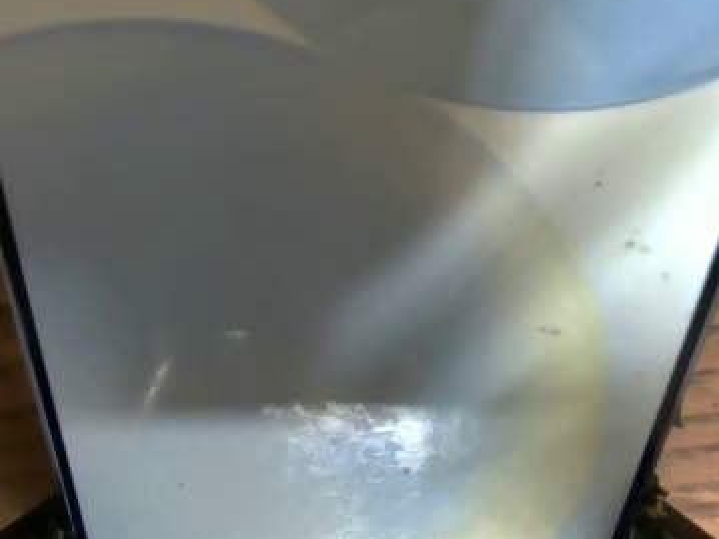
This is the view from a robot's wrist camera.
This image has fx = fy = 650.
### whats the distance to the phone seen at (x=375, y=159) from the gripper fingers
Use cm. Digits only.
5.7

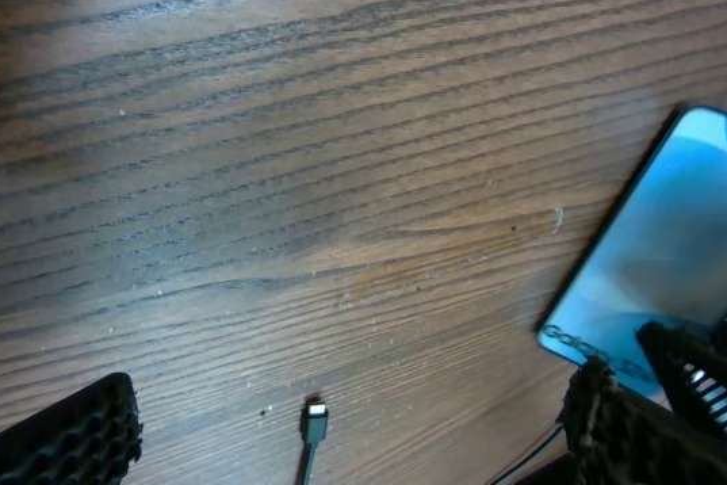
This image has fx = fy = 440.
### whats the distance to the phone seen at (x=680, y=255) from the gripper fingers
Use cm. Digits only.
23.6

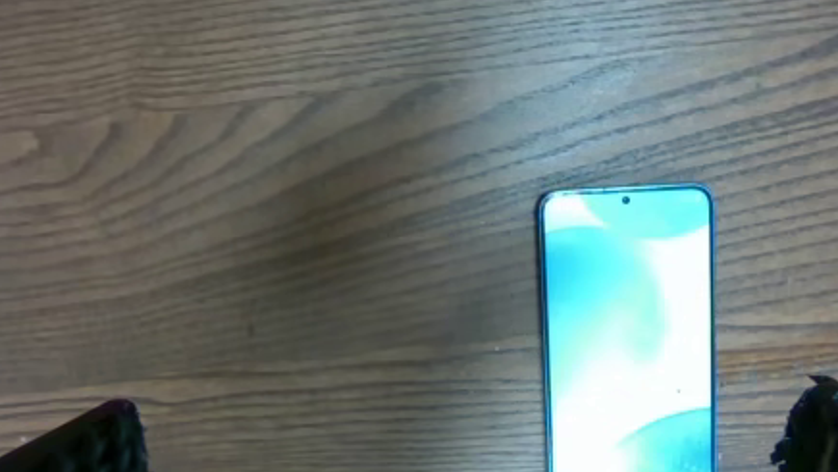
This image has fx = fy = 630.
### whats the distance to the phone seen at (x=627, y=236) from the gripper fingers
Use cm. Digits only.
19.4

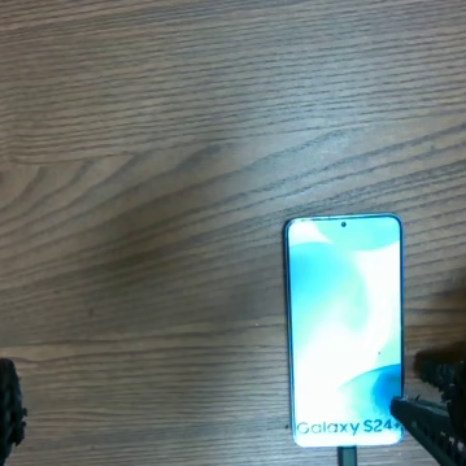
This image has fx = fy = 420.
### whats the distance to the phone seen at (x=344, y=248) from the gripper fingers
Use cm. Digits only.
19.4

